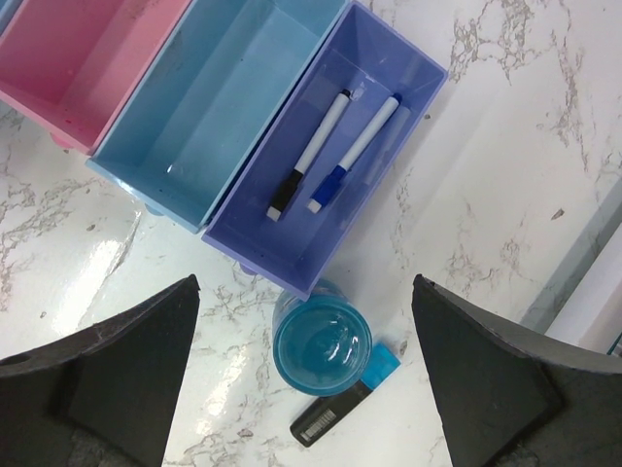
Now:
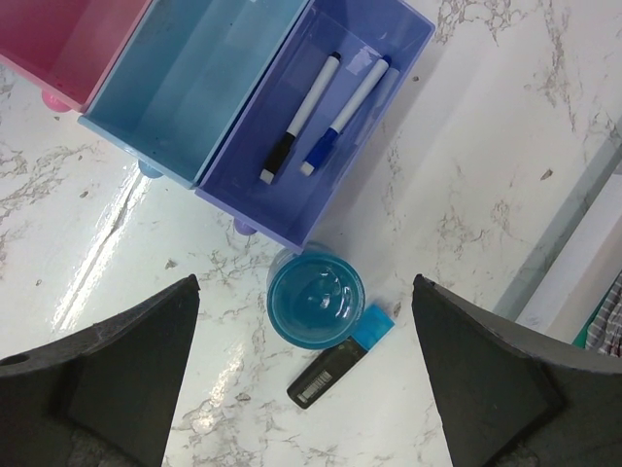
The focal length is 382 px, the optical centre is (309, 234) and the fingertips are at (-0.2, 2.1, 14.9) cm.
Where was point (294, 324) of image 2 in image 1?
[301, 370]
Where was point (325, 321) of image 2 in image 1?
[332, 368]
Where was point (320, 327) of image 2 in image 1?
[328, 374]
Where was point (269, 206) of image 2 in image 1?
[275, 243]
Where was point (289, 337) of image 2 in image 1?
[295, 383]
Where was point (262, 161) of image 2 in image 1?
[269, 198]
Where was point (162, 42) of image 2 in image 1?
[172, 80]
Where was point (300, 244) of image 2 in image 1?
[307, 289]
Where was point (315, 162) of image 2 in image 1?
[322, 200]
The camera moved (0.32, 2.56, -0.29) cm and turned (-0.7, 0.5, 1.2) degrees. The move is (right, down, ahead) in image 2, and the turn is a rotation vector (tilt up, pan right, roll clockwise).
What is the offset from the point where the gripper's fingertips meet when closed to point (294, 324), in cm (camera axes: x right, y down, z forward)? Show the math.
Match in image 1: (301, 370)
Lens distortion: small
Corrected for the turn = (301, 370) rotated by (0.7, -0.5, -1.2) degrees = (300, 365)
Parallax in y = 365 − 324 = 41 px
Pixels from centre = 365 − 234 = 131 px
Depth = (focal length × move down − pixels from centre × move ahead) ÷ parallax = (382 × 2.56 − 131 × (-0.29)) ÷ 41 = (977.92 − (-37.99)) ÷ 41 = 1015.91 ÷ 41 = 24.8 cm
Right of the camera = (x − centre x) × depth ÷ focal length = (294 − 309) × 24.8 ÷ 382 = -1.0 cm
Down from the camera = (y − centre y) × depth ÷ focal length = (324 − 234) × 24.8 ÷ 382 = 5.8 cm
Offset = (right, down, depth) − fingertips = (-1.0, 5.8, 24.8) − (-0.2, 2.1, 14.9) = (-0.8, 3.7, 9.9) cm
Is that point where the fingertips would close? no
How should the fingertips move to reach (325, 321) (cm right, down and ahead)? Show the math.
Match in image 1: (332, 368)
Lens distortion: small
Corrected for the turn = (332, 368) rotated by (0.7, -0.5, -1.2) degrees = (331, 362)
Parallax in y = 362 − 321 = 41 px
Pixels from centre = 362 − 234 = 128 px
Depth = (focal length × move down − pixels from centre × move ahead) ÷ parallax = (382 × 2.56 − 128 × (-0.29)) ÷ 41 = (977.92 − (-37.12)) ÷ 41 = 1015.04 ÷ 41 = 24.8 cm
Right of the camera = (x − centre x) × depth ÷ focal length = (325 − 309) × 24.8 ÷ 382 = 1.0 cm
Down from the camera = (y − centre y) × depth ÷ focal length = (321 − 234) × 24.8 ÷ 382 = 5.6 cm
Offset = (right, down, depth) − fingertips = (1.0, 5.6, 24.8) − (-0.2, 2.1, 14.9) = (1.2, 3.5, 9.9) cm
Is that point where the fingertips would close? no
